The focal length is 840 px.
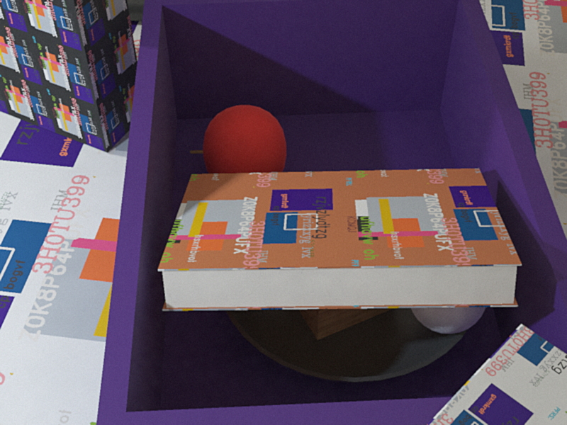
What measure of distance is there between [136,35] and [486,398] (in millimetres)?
617

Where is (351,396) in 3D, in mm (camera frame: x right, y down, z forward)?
(44, 120, 548)

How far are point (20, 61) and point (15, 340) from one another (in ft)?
0.772

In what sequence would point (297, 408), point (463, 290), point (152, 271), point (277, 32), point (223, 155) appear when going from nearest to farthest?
point (297, 408)
point (463, 290)
point (152, 271)
point (223, 155)
point (277, 32)

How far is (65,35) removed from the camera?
0.631 metres

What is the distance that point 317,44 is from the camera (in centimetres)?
68.4

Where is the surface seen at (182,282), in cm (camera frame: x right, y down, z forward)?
(-5.6, 3.9, 46.2)

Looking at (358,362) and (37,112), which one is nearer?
(358,362)

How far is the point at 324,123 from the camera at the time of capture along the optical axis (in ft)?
2.396

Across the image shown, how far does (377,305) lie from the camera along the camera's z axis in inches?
18.22

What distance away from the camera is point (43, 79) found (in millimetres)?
683

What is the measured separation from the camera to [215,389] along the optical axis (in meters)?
0.552

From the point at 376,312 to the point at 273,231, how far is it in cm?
13.0

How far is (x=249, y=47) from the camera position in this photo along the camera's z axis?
0.682 metres

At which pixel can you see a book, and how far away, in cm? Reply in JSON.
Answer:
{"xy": [339, 242], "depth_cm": 47.7}

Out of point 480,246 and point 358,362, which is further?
point 358,362

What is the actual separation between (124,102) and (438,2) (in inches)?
10.64

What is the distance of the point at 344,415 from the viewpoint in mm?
409
